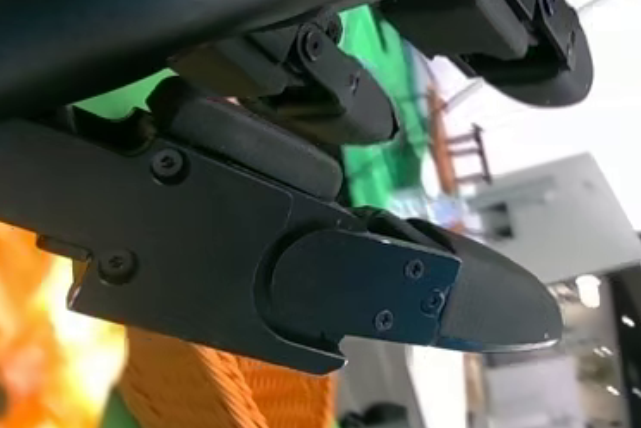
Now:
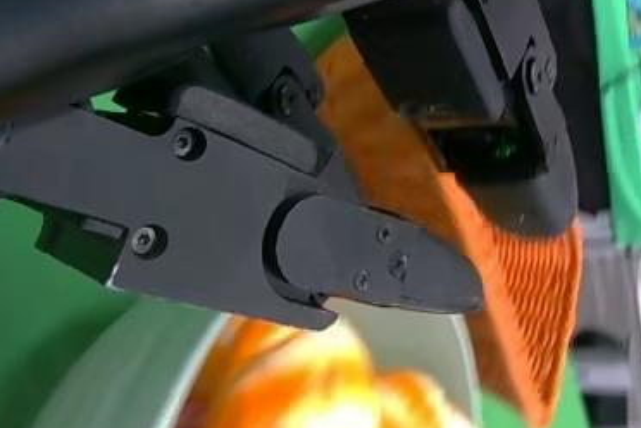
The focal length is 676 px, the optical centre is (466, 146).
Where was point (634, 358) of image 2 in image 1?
[415, 426]
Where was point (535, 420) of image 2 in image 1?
out of view
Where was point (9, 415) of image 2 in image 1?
out of view
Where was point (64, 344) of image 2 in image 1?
out of view
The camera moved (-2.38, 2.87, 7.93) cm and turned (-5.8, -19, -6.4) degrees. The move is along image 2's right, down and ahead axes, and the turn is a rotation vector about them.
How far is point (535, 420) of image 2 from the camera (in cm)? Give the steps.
Match in image 1: out of view, so can't triangulate
Depth by eye ≈ 41.3 cm
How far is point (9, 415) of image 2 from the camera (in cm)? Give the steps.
Match in image 1: out of view, so can't triangulate
Depth by eye ≈ 20.5 cm
